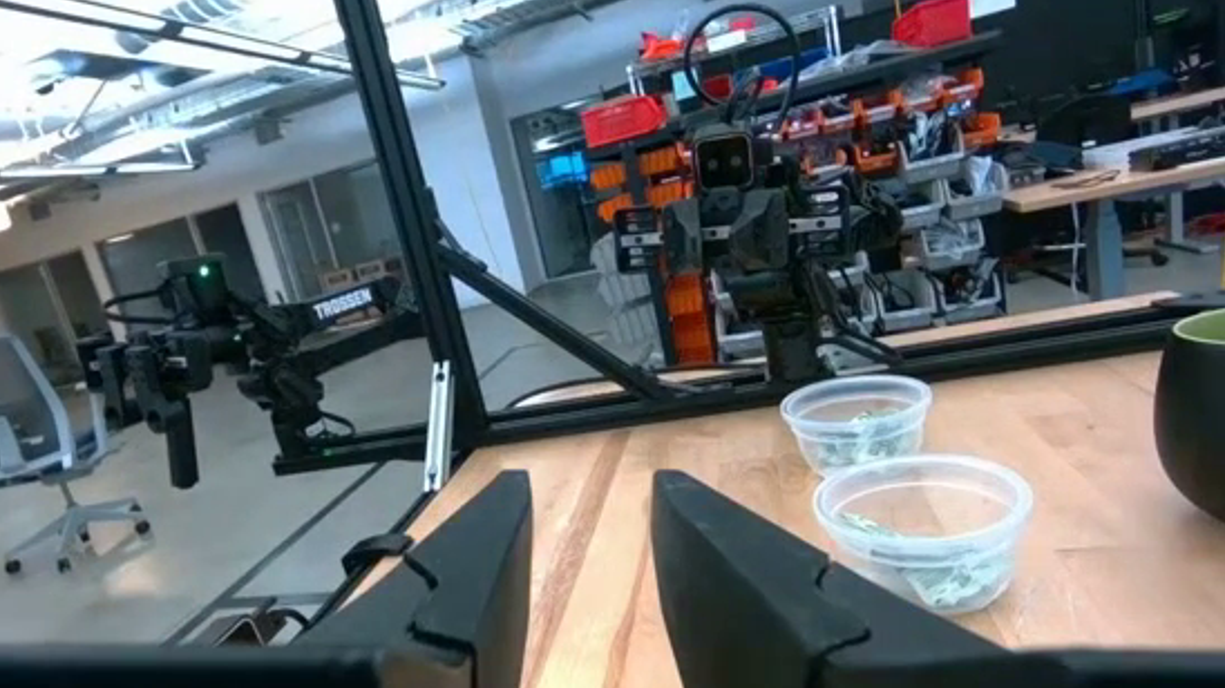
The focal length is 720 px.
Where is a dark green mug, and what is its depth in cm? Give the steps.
Pixel: (1192, 389)
Edge pixels: (1191, 318), (1191, 499)
Apparent size = 499 - 318 = 181 px
Real size ~ 10.0 cm
Distance from the camera = focal length * real size / apparent size = 720 * 10.0 / 181 = 39.8 cm
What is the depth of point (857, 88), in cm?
209.4
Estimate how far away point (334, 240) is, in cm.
566.6
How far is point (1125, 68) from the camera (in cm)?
346.6
